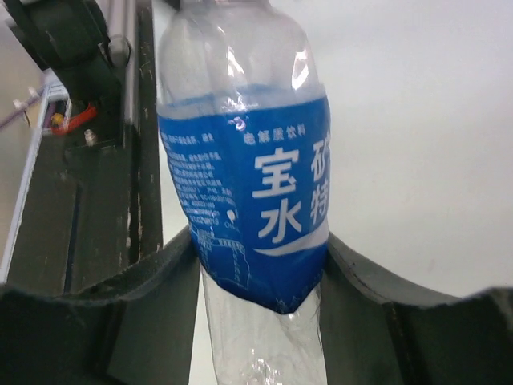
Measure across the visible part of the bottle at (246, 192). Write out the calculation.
True size: about 5.0 cm
Edges: (177, 192), (328, 192)
Size in the image = 328 - 177 = 151 px
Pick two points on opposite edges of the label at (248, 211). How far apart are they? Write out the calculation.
True size: about 4.7 cm
Edges: (188, 218), (328, 203)
Size in the image = sqrt((328 - 188)^2 + (218 - 203)^2) = 141 px
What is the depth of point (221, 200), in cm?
9.4
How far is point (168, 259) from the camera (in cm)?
9.8
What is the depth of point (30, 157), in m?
0.383
